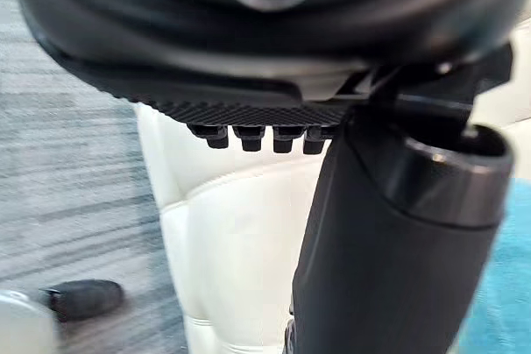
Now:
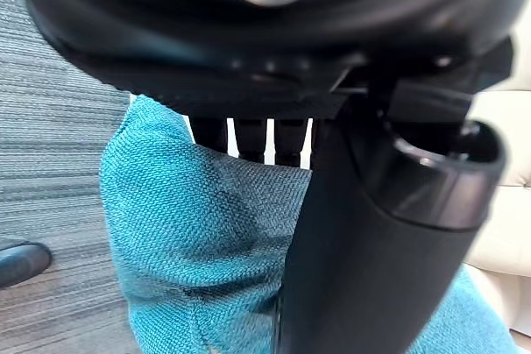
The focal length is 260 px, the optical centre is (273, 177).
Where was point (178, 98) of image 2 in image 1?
on the gripper
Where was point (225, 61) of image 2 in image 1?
on the gripper
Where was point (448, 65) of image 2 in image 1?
on the gripper
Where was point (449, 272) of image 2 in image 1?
on the gripper
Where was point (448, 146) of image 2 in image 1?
on the gripper
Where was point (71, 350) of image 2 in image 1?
out of view
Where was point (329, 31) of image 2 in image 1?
on the gripper
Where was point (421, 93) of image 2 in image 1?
on the gripper
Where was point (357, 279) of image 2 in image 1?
on the gripper
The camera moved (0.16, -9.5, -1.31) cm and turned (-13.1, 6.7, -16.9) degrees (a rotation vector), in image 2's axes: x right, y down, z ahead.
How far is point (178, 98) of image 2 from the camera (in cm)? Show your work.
In image 1: it moves with the camera, so can't triangulate
Depth: about 6.2 cm
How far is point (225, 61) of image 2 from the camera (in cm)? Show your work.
In image 1: it moves with the camera, so can't triangulate
Depth: about 4.5 cm
